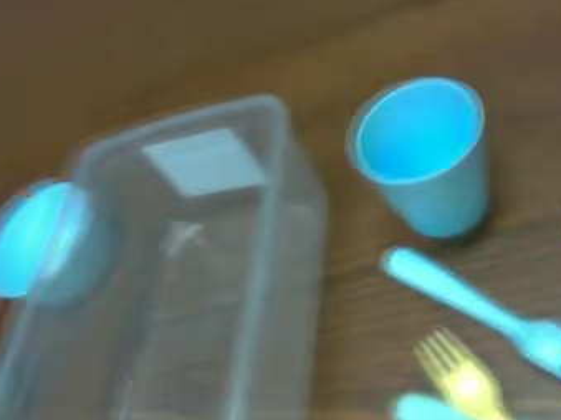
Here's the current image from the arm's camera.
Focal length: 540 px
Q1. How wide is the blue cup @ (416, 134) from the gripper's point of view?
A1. 76 millimetres

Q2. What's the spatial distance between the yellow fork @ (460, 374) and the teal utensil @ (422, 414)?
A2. 32 millimetres

